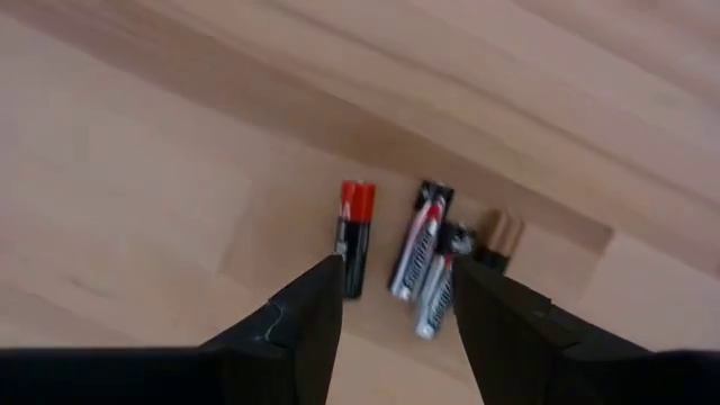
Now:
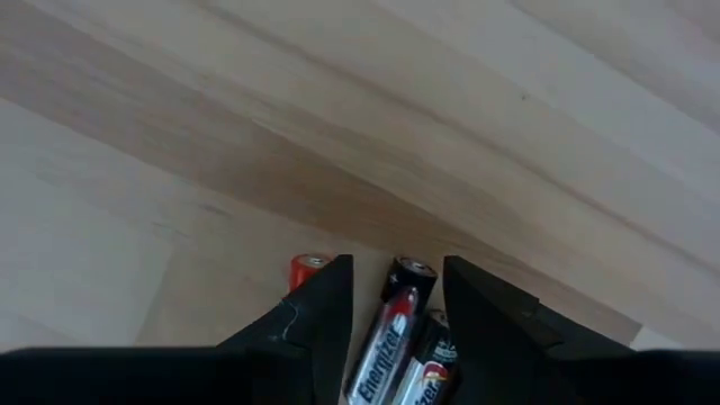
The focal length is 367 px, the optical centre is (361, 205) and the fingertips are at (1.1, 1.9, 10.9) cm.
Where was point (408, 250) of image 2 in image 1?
[430, 175]
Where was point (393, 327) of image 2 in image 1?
[426, 229]
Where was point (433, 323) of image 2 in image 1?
[453, 225]
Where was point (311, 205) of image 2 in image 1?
[353, 142]
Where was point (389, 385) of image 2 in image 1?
[424, 276]
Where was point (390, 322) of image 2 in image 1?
[424, 225]
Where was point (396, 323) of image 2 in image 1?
[429, 225]
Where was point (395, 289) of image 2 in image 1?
[425, 200]
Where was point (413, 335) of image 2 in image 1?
[439, 237]
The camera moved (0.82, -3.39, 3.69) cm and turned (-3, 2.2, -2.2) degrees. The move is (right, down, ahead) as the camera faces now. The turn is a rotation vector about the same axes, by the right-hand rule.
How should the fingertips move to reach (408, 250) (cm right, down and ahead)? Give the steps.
In image 1: (430, 175)
Lens distortion: small
With the camera's turn undone = (430, 175) rotated by (3, -2.2, 2.2) degrees = (417, 158)
Parallax in y = 158 - 250 = -92 px
Pixels from centre = 158 - 205 = -47 px
Depth = (focal length · move down - pixels from centre · move ahead) / parallax = (367 · (-3.39) - (-47) · 3.69) / (-92) = (-1244.13 - (-173.43)) / (-92) = -1070.7 / (-92) = 11.6 cm
Right of the camera = (x - centre x) · depth / focal length = (408 - 361) · 11.6 / 367 = 1.5 cm
Down from the camera = (y - centre y) · depth / focal length = (250 - 205) · 11.6 / 367 = 1.4 cm
From the fingertips = (right, down, depth) - fingertips = (1.5, 1.4, 11.6) - (1.1, 1.9, 10.9) = (0.4, -0.5, 0.7) cm
Between the fingers? maybe
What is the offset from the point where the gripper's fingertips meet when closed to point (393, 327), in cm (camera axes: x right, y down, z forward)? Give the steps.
In image 1: (426, 229)
Lens distortion: small
With the camera's turn undone = (426, 229) rotated by (3, -2.2, 2.2) degrees = (411, 212)
Parallax in y = 212 - 327 = -115 px
Pixels from centre = 212 - 205 = 7 px
Depth = (focal length · move down - pixels from centre · move ahead) / parallax = (367 · (-3.39) - 7 · 3.69) / (-115) = (-1244.13 - 25.83) / (-115) = -1269.96 / (-115) = 11.0 cm
Right of the camera = (x - centre x) · depth / focal length = (393 - 361) · 11.0 / 367 = 1.0 cm
Down from the camera = (y - centre y) · depth / focal length = (327 - 205) · 11.0 / 367 = 3.7 cm
From the fingertips = (right, down, depth) - fingertips = (1.0, 3.7, 11.0) - (1.1, 1.9, 10.9) = (-0.1, 1.8, 0.1) cm
Between the fingers? maybe
